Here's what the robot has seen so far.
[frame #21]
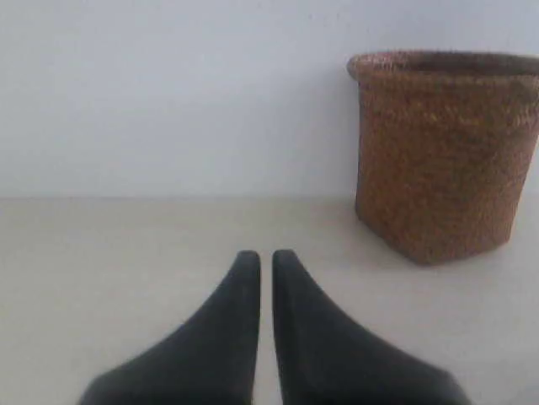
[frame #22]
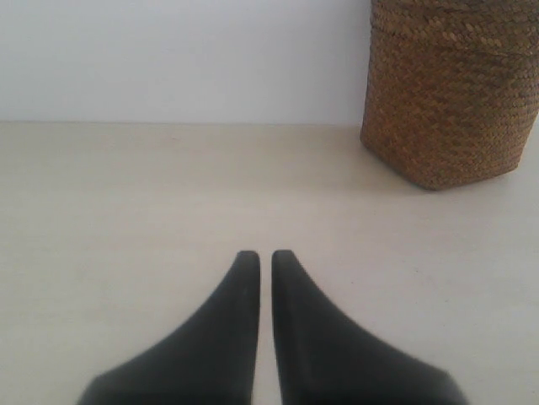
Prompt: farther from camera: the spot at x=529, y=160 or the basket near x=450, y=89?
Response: the spot at x=529, y=160

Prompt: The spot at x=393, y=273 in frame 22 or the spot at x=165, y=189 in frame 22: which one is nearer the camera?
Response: the spot at x=393, y=273 in frame 22

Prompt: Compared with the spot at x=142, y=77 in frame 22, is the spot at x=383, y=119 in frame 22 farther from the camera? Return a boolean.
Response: false

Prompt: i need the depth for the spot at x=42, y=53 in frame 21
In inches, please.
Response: 23.5 in

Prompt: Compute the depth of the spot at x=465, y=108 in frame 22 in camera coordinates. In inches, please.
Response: 17.7 in

